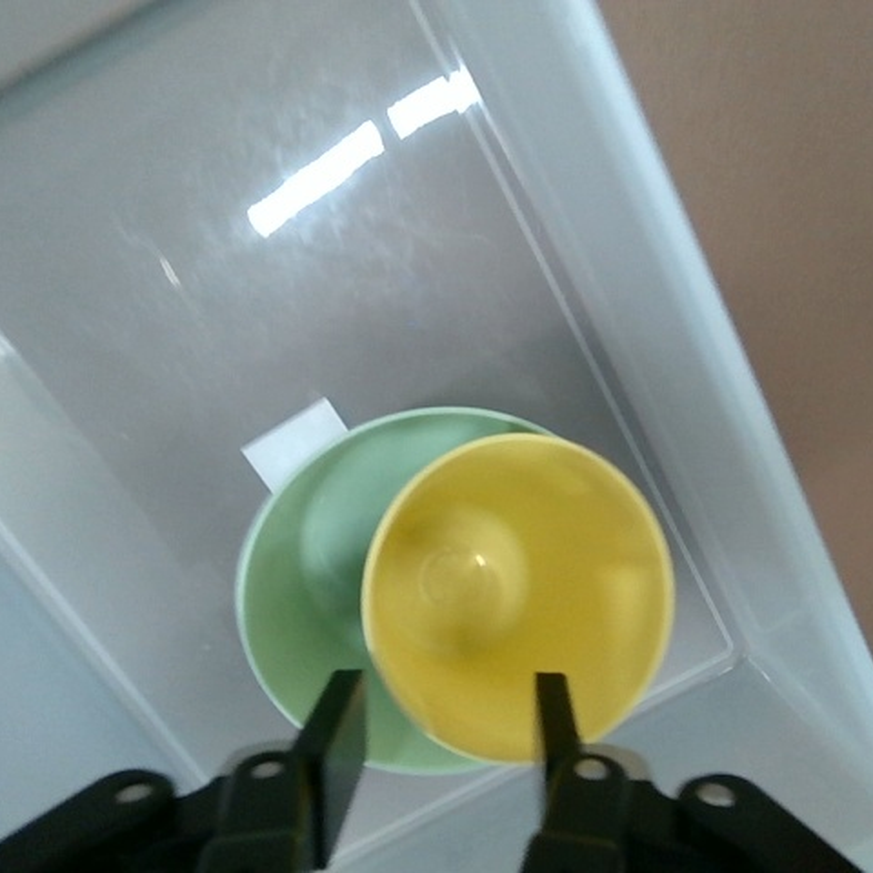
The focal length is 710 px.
The gap between the jaw tips and the cup at (515, 597) is about 7cm.
The bowl at (297, 582) lies roughly 10cm from the fingertips.
